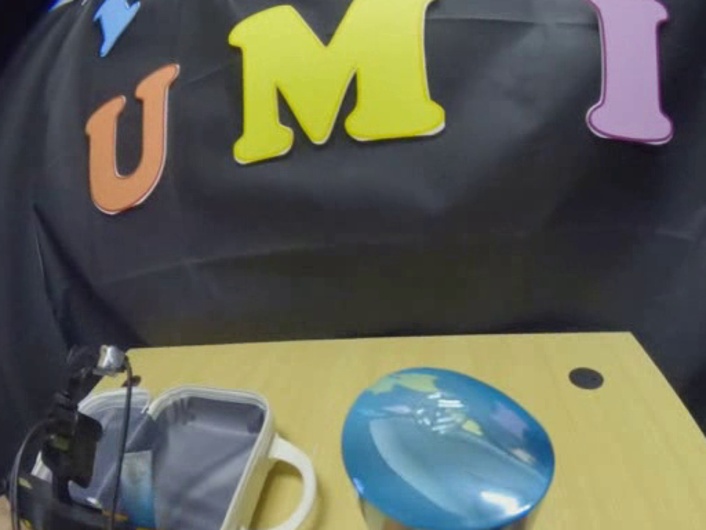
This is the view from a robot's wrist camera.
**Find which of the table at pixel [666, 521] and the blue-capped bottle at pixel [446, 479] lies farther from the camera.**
table

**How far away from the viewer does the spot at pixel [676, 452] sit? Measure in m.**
0.411

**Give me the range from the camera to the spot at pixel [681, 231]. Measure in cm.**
61.9

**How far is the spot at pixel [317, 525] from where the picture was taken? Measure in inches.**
15.7

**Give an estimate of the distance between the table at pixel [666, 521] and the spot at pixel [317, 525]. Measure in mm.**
384

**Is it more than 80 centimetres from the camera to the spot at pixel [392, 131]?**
no

